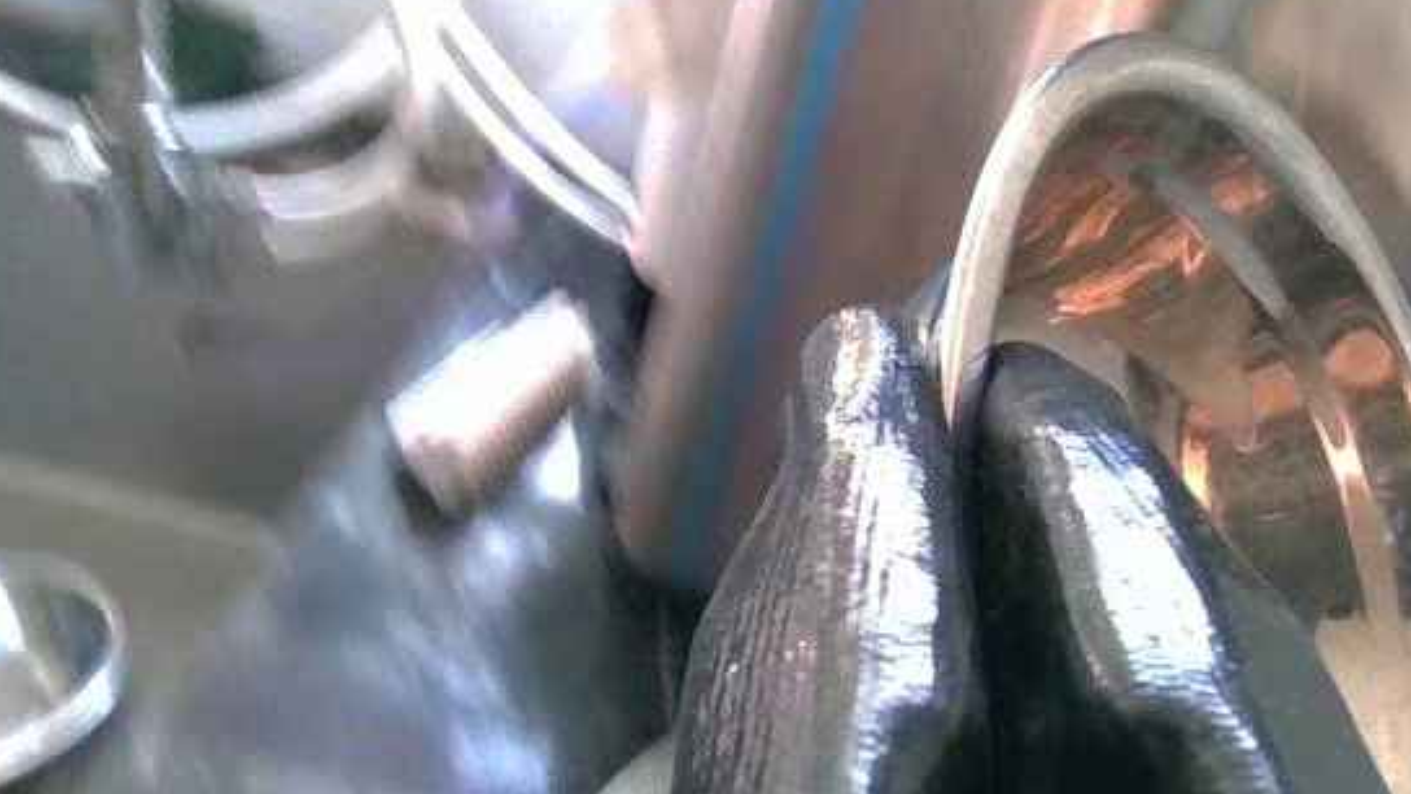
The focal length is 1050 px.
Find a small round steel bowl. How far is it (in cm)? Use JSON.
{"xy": [45, 626], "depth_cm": 46.2}
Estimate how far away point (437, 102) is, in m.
0.38
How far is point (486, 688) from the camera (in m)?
0.26
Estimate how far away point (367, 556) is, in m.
0.28
